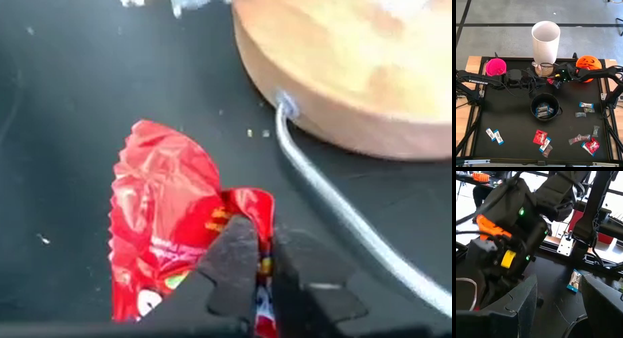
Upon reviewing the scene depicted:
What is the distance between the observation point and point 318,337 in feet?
0.23

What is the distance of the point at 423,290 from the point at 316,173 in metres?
0.05

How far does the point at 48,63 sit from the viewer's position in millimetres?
199

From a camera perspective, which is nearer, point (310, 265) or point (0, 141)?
point (310, 265)

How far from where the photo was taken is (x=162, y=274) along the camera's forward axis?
113mm

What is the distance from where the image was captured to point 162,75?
189 millimetres

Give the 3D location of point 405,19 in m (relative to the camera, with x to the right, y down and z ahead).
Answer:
(0.058, -0.048, 0.141)

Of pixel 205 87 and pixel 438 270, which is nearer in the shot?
pixel 438 270

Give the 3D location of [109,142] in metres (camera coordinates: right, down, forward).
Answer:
(-0.048, -0.011, 0.180)

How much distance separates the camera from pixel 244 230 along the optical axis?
0.10 m

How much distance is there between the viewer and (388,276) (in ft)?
0.49

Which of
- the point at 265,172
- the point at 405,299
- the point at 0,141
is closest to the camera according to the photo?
the point at 405,299

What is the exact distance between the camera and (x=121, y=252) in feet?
0.39

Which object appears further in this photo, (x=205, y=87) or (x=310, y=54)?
(x=205, y=87)

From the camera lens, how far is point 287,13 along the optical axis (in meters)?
0.15

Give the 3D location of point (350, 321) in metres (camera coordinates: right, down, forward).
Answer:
(0.017, 0.021, 0.061)

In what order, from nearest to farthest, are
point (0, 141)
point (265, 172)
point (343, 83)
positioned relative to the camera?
point (343, 83) < point (265, 172) < point (0, 141)

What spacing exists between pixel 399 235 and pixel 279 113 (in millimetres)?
60

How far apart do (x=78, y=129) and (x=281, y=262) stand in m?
0.13

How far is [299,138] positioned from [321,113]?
2.1cm

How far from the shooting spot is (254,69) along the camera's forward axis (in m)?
0.17

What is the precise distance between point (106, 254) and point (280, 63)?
94 mm
